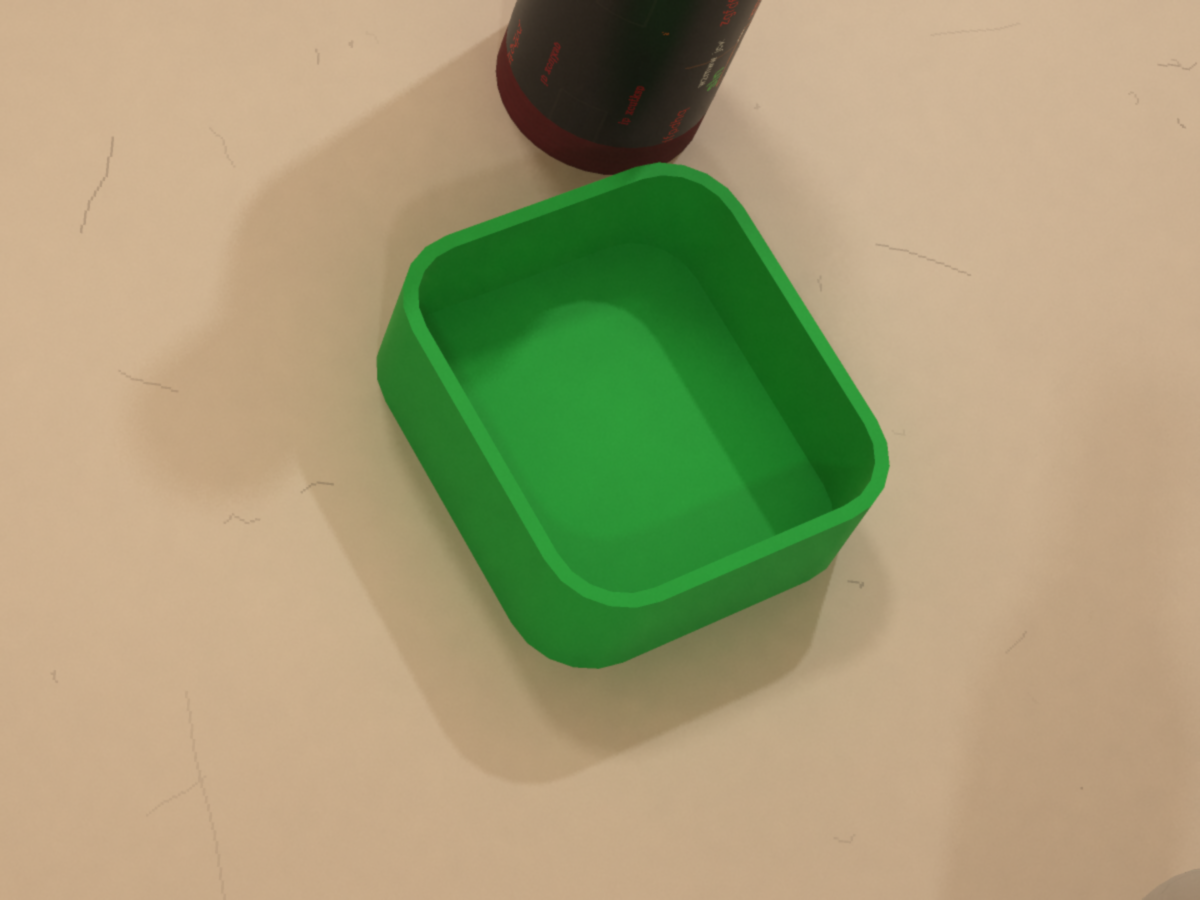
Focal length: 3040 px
The real-world distance between point 781,341 and the tray @ 628,413 is approximately 4.8 cm.
The straight-line distance between point 628,558 and point 605,561 is 0.7 cm.
Along the camera's viewing axis, the tray @ 628,413 is 85.7 cm out.
The z-distance from the camera to point 752,814 is 81.1 cm.
